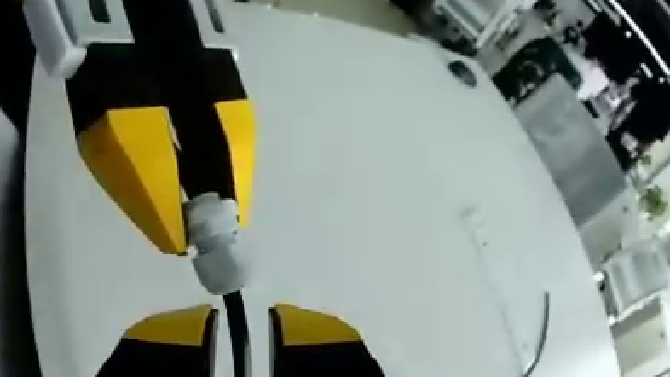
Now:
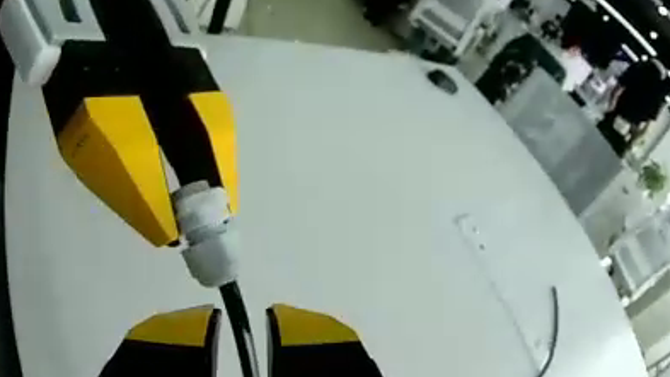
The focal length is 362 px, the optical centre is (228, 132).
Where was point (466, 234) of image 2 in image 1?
[469, 230]
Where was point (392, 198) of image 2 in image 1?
[404, 185]
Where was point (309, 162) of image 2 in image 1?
[327, 140]
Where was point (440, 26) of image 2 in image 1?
[463, 16]
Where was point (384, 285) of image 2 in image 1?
[388, 270]
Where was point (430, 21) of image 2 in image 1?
[453, 10]
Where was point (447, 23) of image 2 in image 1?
[470, 14]
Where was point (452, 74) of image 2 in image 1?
[472, 67]
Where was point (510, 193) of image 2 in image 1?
[515, 194]
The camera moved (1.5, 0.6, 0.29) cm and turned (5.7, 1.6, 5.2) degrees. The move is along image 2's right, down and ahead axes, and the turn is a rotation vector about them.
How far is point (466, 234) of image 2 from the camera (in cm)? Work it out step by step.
Match in image 1: (469, 230)
Lens distortion: too large to triangulate
Depth ≈ 44.7 cm
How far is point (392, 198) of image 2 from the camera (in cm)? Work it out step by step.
Match in image 1: (404, 185)
Lens distortion: too large to triangulate
Depth ≈ 45.3 cm
